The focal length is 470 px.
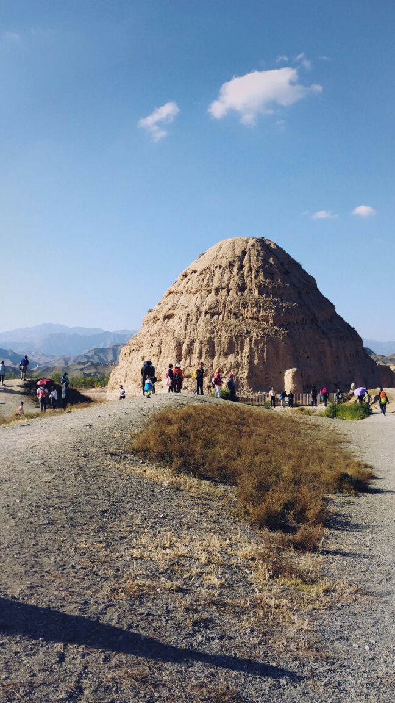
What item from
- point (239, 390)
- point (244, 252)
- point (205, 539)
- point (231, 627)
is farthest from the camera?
point (244, 252)

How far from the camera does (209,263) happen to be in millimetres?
37031

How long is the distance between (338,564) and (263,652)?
2.54 m

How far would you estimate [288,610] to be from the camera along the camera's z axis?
16.4ft

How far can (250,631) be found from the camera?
4.48 meters

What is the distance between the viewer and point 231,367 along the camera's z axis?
31953mm

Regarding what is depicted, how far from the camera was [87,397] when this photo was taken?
36.1 metres

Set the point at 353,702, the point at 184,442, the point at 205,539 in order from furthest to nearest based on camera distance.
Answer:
1. the point at 184,442
2. the point at 205,539
3. the point at 353,702

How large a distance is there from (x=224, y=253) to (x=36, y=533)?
3308 centimetres

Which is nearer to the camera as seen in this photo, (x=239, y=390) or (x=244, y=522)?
(x=244, y=522)

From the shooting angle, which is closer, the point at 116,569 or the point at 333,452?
the point at 116,569

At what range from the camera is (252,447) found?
11.7 meters

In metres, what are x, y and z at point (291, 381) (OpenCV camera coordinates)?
(6.10, 1.97, 30.83)

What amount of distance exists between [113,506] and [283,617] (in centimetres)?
325

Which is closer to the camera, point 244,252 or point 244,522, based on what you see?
point 244,522

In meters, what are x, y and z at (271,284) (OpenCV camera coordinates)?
(5.47, -4.97, 34.91)

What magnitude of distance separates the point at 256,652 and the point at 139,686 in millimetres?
1149

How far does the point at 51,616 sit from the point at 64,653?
0.50 m

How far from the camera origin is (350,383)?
34344 mm

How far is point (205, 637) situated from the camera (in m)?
4.29

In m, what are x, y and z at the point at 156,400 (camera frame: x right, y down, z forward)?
(-1.35, 1.64, 15.76)

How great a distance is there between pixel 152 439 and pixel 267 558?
4.73 metres

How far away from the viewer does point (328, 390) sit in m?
32.3
